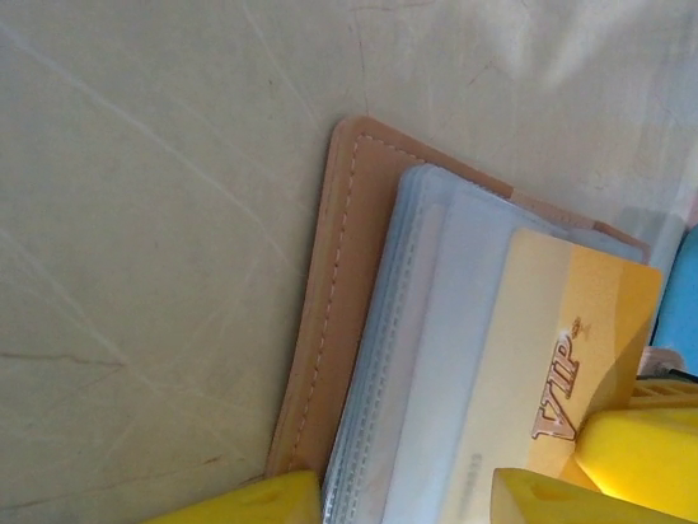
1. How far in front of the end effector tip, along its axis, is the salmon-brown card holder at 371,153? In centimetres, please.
~2.0 centimetres
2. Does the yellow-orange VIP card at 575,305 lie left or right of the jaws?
right
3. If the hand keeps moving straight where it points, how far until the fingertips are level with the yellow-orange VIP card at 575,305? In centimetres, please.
~5.2 centimetres
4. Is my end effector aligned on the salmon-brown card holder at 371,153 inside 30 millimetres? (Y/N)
N
